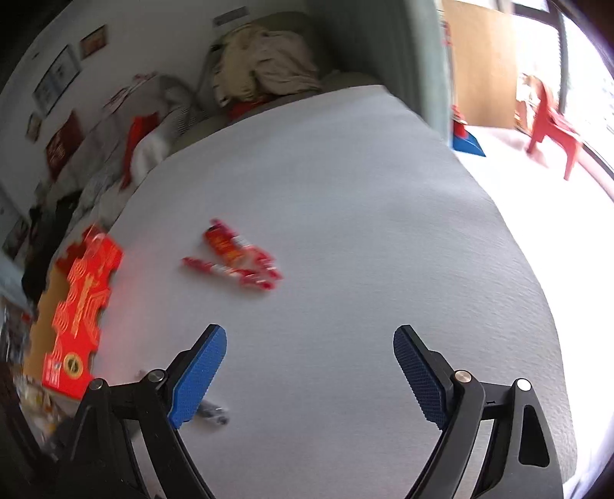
Operator: distance from camera to the spot at column 264, row 427? [cm]
Robot: 13.9 centimetres
Operator: Give me the depth of the spot at column 312, row 307. [cm]
Robot: 18.4 centimetres
Operator: Depth estimate for the spot at column 206, row 309, please. [cm]
Robot: 21.3 centimetres
Operator: Is the spot at column 215, row 83 nearer to the camera than the spot at column 404, row 314, or the other way round?
Robot: The spot at column 404, row 314
Operator: Along the viewing direction, how far away is the spot at column 248, row 294? [cm]
Robot: 20.8 centimetres
Operator: Tell me the distance from the viewpoint to the spot at column 270, row 88. [cm]
Robot: 88.5 centimetres
